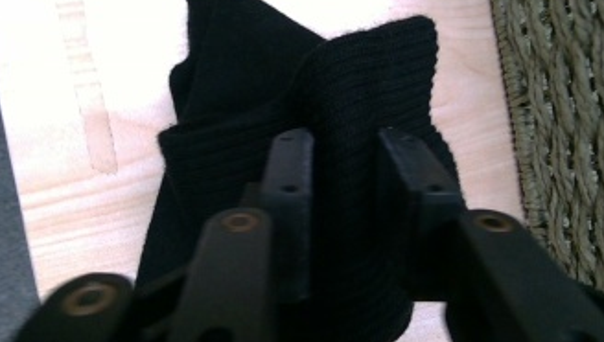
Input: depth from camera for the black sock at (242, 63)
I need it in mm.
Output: 156 millimeters
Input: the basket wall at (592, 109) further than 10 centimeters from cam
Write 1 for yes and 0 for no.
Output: 1
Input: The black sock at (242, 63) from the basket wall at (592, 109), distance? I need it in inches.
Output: 4.9 inches
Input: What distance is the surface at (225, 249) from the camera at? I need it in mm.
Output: 67 millimeters
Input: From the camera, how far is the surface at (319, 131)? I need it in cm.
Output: 11.7 centimeters
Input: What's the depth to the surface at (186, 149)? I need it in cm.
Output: 12.8 centimeters
